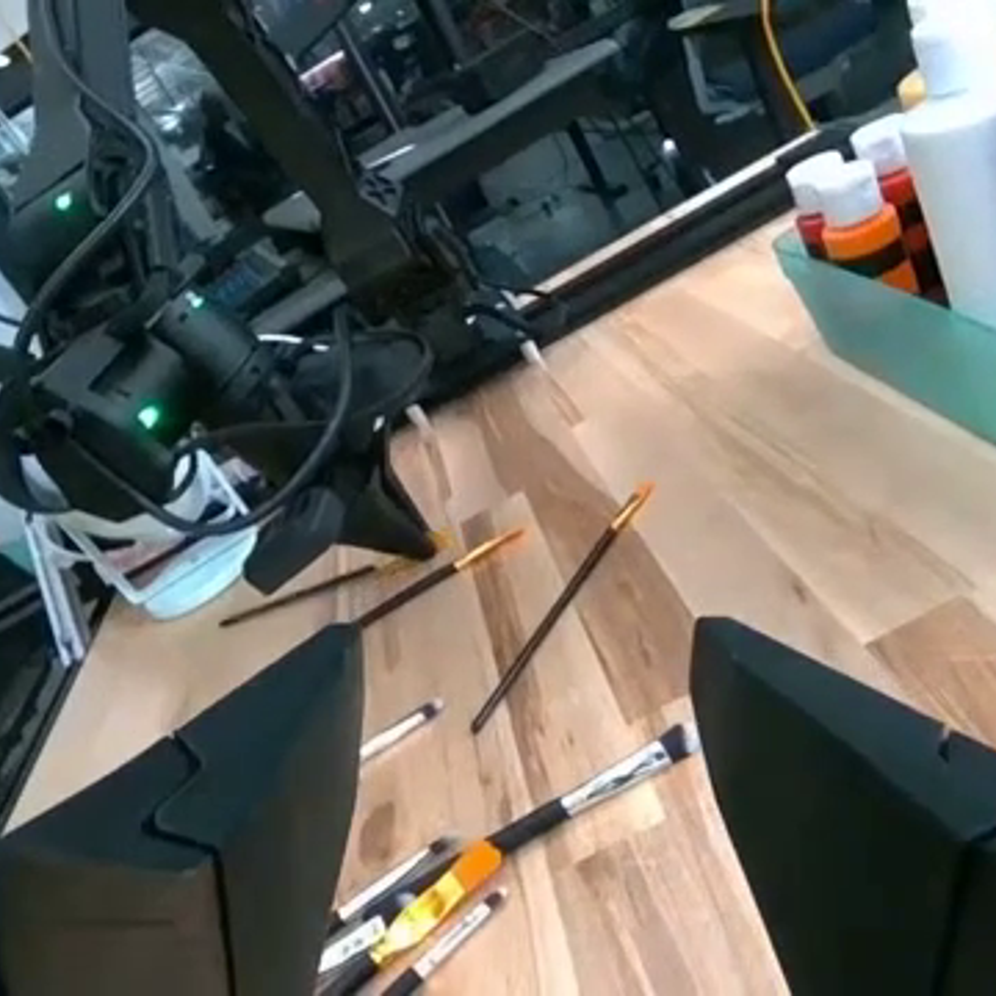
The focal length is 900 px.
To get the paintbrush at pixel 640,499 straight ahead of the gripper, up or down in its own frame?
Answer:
Down
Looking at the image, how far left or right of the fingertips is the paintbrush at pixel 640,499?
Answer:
Right by 8.3 centimetres
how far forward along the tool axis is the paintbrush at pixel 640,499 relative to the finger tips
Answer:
34.6 centimetres
